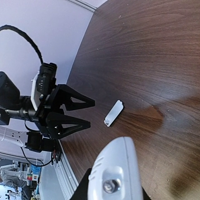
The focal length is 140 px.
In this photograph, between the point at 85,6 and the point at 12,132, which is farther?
the point at 85,6

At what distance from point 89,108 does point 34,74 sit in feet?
1.533

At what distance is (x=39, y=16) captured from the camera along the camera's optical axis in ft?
2.113

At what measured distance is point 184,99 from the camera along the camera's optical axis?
0.169 metres

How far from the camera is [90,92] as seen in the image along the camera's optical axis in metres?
0.439

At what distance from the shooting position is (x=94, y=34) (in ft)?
1.865

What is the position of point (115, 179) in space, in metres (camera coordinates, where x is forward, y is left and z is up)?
(0.063, -0.007, -0.040)

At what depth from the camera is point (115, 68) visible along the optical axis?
0.348 metres

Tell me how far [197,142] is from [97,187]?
14.2cm

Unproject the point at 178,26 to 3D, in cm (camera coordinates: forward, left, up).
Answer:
(19.8, -13.7, 13.1)

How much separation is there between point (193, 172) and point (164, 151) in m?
0.054

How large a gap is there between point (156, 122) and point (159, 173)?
3.09 inches

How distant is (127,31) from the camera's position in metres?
0.343

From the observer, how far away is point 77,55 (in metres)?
0.693

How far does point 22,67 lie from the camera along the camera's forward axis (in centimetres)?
66.8

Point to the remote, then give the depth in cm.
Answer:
[114,113], 29.6 cm

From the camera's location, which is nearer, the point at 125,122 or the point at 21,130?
the point at 125,122

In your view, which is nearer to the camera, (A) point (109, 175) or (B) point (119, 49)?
(A) point (109, 175)
